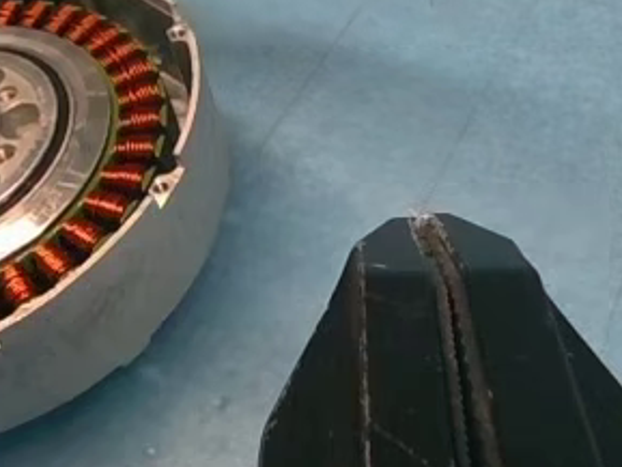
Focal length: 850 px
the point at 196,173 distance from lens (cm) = 14.3
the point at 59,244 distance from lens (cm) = 14.1
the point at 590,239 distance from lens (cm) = 15.9
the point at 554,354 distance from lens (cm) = 7.3
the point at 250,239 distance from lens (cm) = 17.0
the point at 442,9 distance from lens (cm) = 19.9
